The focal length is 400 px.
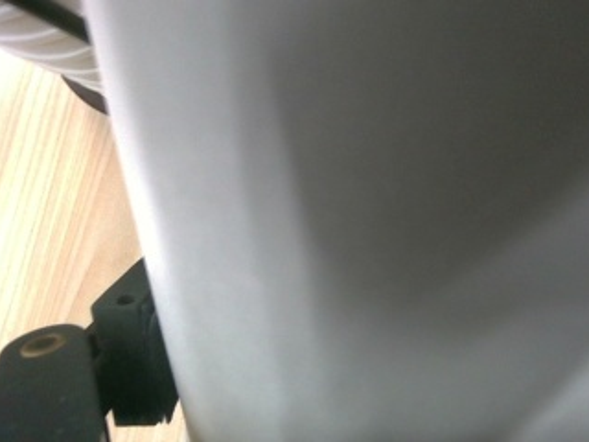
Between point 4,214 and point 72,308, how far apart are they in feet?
0.20

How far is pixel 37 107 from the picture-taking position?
21.9 centimetres

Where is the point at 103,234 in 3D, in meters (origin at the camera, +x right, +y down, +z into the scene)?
(-0.098, 0.007, 0.215)

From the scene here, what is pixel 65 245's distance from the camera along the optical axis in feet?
0.72

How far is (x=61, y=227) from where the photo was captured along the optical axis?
21.9 cm

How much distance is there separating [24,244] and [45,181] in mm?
35

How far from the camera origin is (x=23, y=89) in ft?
0.72

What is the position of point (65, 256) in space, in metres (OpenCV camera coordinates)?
(-0.119, 0.019, 0.219)

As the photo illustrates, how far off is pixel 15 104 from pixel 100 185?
6.3cm

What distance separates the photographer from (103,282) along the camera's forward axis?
0.706ft

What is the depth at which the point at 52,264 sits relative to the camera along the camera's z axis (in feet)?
0.72

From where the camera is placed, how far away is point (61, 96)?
0.22 meters

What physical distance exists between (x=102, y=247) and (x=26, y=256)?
42 mm

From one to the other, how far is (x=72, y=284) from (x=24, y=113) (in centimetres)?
9.3

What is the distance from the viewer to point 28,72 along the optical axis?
22.0cm

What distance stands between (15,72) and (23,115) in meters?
0.02

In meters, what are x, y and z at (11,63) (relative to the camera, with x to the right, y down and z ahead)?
(-0.148, -0.083, 0.221)

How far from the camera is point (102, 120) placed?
0.701 ft
